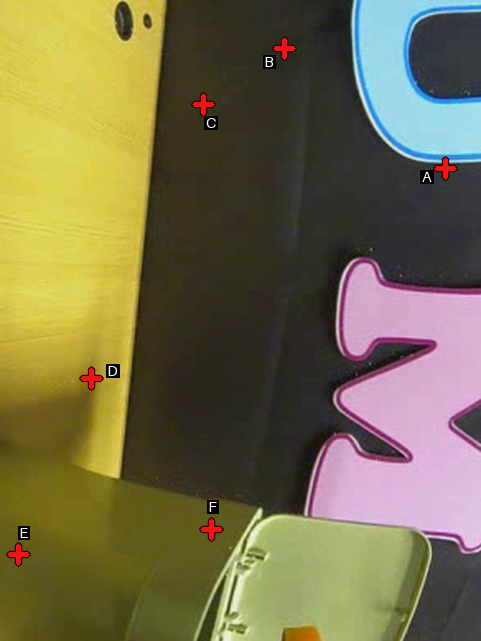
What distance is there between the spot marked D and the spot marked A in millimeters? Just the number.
560

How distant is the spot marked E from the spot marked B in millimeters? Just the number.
627

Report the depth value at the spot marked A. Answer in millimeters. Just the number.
554

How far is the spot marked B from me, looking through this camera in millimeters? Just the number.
602

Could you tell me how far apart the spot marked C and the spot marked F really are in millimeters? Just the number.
532

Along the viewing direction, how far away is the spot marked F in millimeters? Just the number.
391

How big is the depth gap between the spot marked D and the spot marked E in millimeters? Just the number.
373

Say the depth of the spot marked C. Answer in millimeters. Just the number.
666

